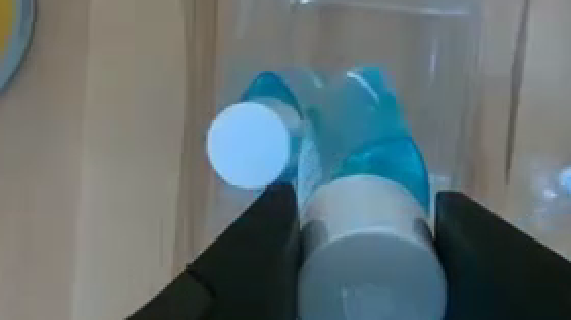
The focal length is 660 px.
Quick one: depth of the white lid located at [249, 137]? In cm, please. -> 18.6
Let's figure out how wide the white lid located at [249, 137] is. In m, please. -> 0.025
